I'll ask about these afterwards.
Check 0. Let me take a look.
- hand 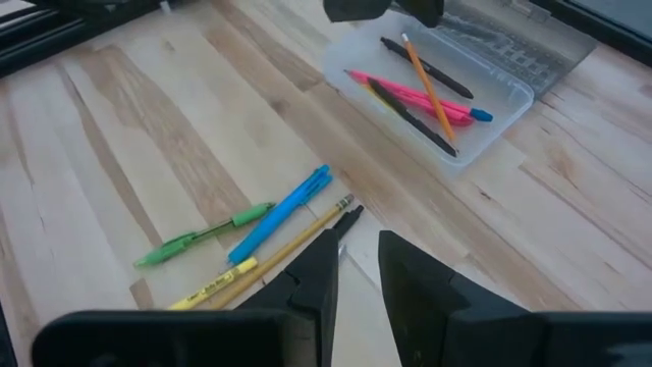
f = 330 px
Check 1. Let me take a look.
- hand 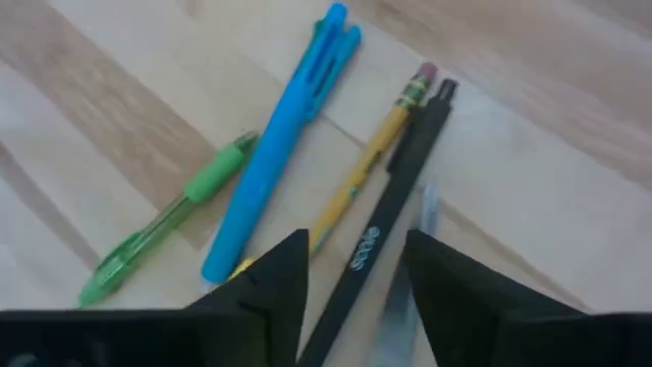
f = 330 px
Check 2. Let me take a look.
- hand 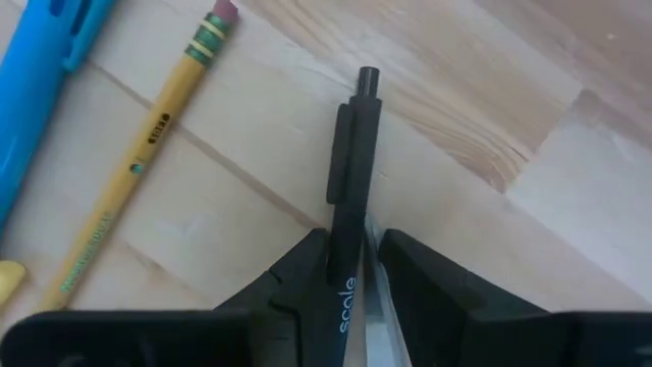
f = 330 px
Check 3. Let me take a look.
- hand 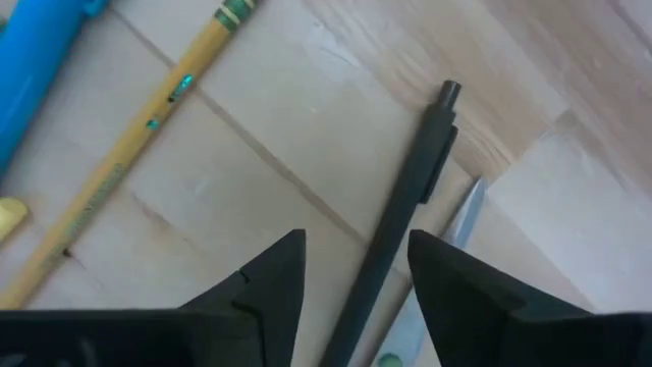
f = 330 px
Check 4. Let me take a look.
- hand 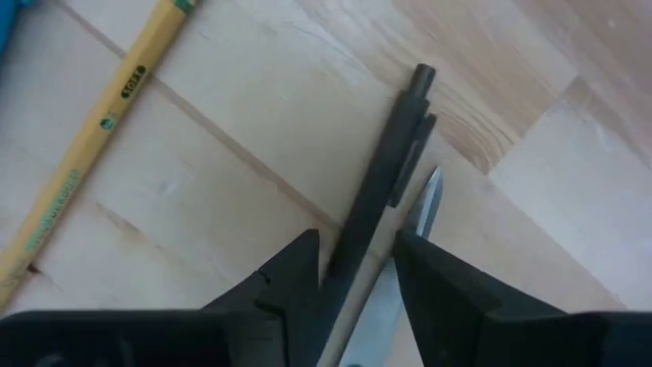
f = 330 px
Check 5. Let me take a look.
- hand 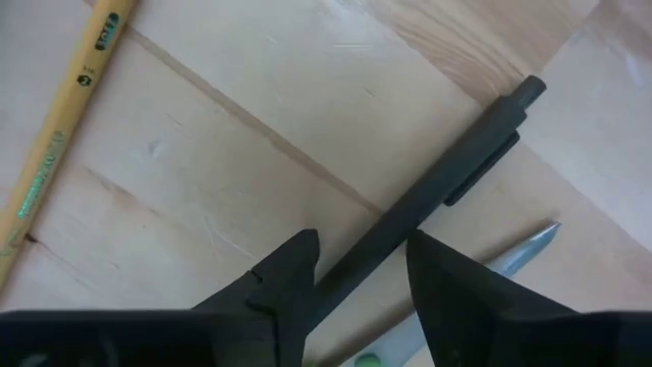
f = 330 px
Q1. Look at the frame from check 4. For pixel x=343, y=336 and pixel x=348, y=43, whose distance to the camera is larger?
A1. pixel x=343, y=336

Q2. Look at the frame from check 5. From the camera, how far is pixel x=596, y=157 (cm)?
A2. 10.6

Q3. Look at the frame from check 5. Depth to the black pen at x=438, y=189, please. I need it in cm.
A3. 10.4

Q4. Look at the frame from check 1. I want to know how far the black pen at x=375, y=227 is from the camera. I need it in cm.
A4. 13.5

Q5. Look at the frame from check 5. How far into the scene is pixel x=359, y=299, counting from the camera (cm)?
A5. 11.9

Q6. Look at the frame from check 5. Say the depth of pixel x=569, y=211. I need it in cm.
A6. 11.1

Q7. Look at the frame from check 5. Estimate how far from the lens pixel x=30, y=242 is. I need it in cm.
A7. 11.2

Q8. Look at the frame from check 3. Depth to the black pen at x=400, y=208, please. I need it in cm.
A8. 12.3

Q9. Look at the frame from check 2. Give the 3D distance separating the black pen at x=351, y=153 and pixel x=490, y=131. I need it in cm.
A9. 4.4

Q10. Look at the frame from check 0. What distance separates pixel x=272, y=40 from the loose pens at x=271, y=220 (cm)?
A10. 27.6

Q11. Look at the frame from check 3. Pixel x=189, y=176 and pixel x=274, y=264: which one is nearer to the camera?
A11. pixel x=274, y=264

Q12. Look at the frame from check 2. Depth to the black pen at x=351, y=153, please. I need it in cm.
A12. 9.3

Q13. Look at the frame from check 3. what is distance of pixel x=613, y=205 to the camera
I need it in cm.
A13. 13.2

